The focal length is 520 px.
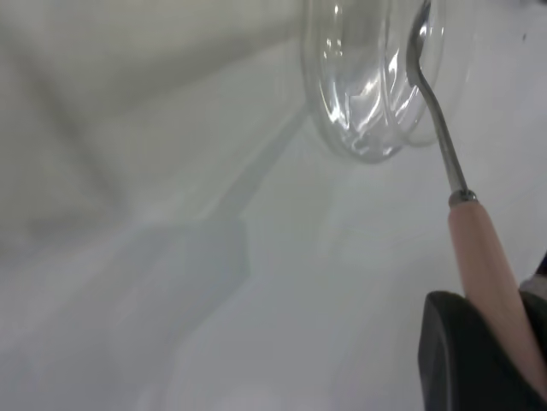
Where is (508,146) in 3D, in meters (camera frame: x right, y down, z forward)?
(0.159, -0.045, 0.366)

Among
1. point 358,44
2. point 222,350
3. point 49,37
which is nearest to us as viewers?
point 49,37

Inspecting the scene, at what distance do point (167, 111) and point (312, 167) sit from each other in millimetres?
69

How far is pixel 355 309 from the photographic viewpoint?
0.24 metres

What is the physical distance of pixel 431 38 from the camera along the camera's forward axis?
0.787 feet

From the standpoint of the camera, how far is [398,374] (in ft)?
0.97

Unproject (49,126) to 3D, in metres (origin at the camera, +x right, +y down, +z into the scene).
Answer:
(-0.049, -0.018, 0.113)

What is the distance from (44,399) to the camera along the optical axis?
0.12 meters

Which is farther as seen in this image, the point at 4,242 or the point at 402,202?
the point at 402,202

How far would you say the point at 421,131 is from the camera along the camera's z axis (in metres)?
0.25

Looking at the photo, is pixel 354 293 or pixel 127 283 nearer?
pixel 127 283

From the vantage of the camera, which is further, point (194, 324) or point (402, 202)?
point (402, 202)

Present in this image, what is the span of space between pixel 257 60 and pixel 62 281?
84mm

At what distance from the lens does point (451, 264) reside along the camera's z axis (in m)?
0.33

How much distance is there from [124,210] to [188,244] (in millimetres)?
25

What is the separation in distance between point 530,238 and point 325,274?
0.35 m

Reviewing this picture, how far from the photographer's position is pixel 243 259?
0.17m

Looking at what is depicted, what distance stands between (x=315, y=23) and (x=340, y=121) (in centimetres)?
3.8

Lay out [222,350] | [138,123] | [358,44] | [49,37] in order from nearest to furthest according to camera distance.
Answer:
1. [49,37]
2. [138,123]
3. [222,350]
4. [358,44]

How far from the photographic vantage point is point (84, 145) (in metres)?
0.12

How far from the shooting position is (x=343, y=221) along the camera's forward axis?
0.705 ft

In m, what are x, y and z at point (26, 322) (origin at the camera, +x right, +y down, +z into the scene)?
(-0.056, 0.024, 0.116)

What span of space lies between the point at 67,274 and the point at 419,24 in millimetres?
179
